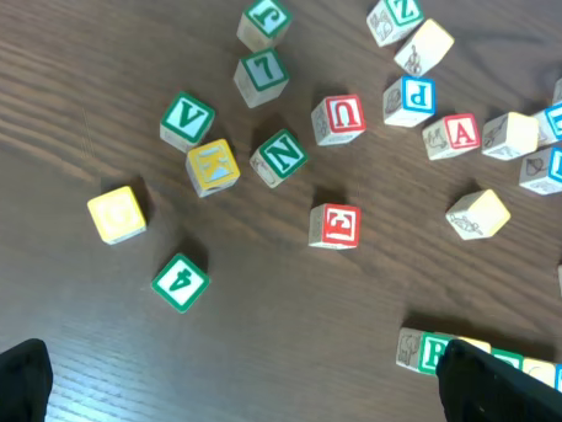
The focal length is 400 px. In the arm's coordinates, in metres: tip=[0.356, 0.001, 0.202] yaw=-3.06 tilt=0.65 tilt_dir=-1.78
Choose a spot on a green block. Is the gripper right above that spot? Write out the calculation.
Green block: at (180, 283)
Spot straight below the gripper: (184, 313)
Offset right in the picture ≈ -0.002 m
Offset up in the picture ≈ 0.020 m
Picture right, in the arm's axes = (cos(yaw), sin(yaw)) = (cos(-3.06), sin(-3.06)) = (-0.997, -0.082)
Picture up, in the arm's axes = (-sin(yaw), cos(yaw)) = (0.082, -0.997)
Move = offset right × picture right + offset up × picture up = -0.002 × (-0.997, -0.082) + 0.020 × (0.082, -0.997) = (0.004, -0.020) m
Goal = tip + move = (0.356, 0.001) + (0.004, -0.020) = (0.360, -0.019) m
Length of the move = √(0.004² + (-0.020)²) = 0.02040 m
Lined up (within 0.02 m)? 0.02040 ≥ 0.02, so no
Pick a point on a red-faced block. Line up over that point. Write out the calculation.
Red-faced block: at (335, 219)
Spot straight below the gripper: (184, 313)
Offset right in the picture ≈ 0.110 m
Offset up in the picture ≈ 0.068 m
Picture right, in the arm's axes = (cos(yaw), sin(yaw)) = (cos(-3.06), sin(-3.06)) = (-0.997, -0.082)
Picture up, in the arm's axes = (-sin(yaw), cos(yaw)) = (0.082, -0.997)
Move = offset right × picture right + offset up × picture up = 0.110 × (-0.997, -0.082) + 0.068 × (0.082, -0.997) = (-0.104, -0.077) m
Goal = tip + move = (0.356, 0.001) + (-0.104, -0.077) = (0.252, -0.076) m
Length of the move = √((-0.104)² + (-0.077)²) = 0.129 m
Lined up to begin with (within 0.02 m)? 0.129 ≥ 0.02, so no
